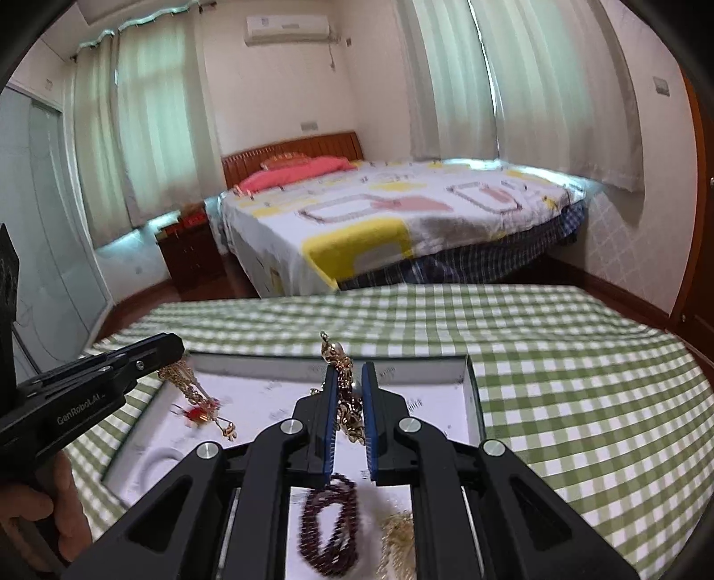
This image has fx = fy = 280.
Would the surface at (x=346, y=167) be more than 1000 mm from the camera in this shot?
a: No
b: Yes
b: Yes
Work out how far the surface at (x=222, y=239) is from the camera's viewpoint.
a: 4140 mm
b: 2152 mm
b: 2152 mm
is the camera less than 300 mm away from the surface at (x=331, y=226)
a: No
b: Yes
a: No
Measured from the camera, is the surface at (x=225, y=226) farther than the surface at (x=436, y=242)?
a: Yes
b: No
a: Yes
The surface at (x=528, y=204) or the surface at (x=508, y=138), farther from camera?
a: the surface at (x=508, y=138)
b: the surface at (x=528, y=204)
a: the surface at (x=508, y=138)
